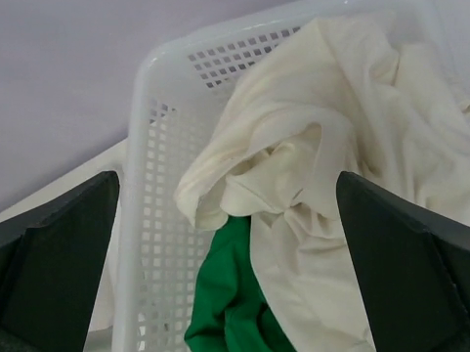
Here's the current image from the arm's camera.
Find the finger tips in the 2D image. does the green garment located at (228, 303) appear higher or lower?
Lower
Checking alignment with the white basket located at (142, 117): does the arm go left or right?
Left
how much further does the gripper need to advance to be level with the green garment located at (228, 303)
Roughly 0.008 meters
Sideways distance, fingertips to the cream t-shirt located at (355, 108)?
Right: 0.080 meters
